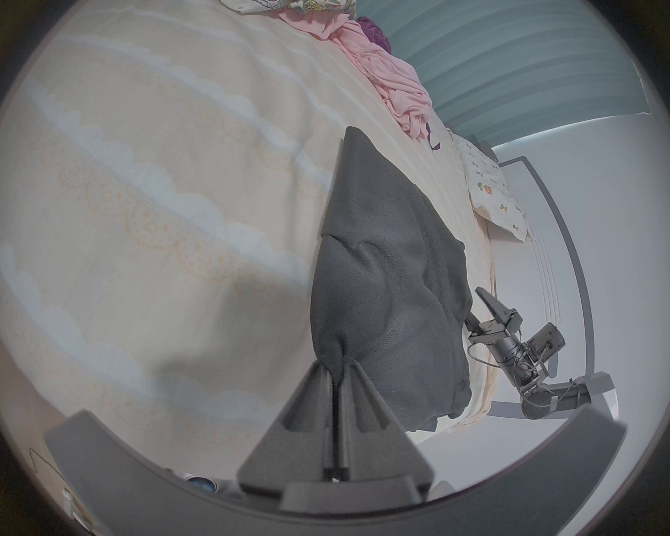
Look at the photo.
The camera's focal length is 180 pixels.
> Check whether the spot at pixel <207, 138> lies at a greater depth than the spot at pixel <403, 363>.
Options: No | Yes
No
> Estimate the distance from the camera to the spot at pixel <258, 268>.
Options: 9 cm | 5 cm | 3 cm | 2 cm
9 cm
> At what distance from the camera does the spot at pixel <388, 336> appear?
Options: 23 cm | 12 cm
12 cm
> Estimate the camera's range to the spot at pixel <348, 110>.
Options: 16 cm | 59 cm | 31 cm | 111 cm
16 cm
